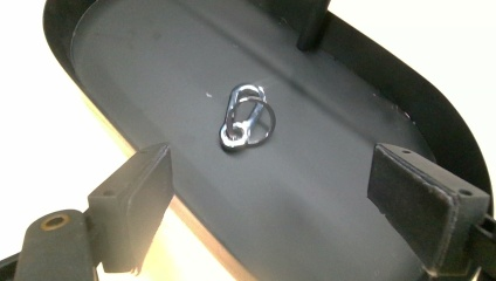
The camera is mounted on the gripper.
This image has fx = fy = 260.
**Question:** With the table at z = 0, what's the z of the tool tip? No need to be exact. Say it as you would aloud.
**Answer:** Four centimetres

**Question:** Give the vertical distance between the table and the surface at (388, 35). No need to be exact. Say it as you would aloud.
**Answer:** Zero centimetres

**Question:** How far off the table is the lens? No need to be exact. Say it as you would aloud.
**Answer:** Fifteen centimetres

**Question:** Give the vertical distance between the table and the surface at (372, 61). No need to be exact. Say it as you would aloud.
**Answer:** Two centimetres

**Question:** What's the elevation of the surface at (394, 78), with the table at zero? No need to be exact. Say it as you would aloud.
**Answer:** Two centimetres

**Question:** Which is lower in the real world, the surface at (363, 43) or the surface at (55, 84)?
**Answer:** The surface at (55, 84)

